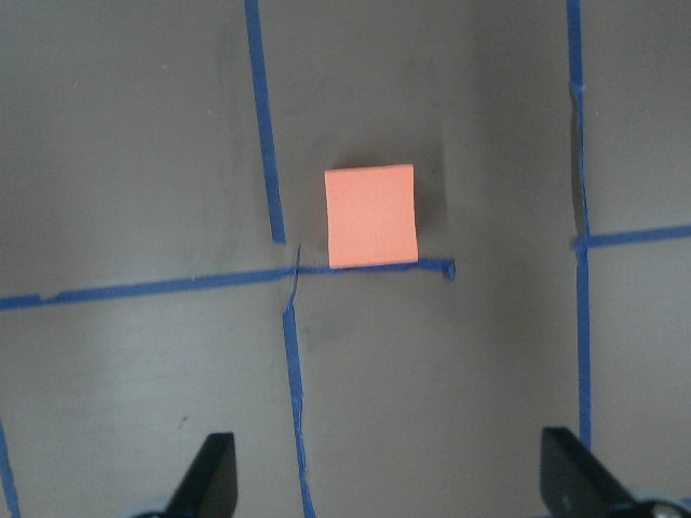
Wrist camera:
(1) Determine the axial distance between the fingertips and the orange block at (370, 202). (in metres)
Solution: 0.177 m forward.
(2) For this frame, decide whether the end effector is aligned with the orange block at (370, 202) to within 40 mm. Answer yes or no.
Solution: no
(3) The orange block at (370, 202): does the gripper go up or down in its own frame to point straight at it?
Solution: Up.
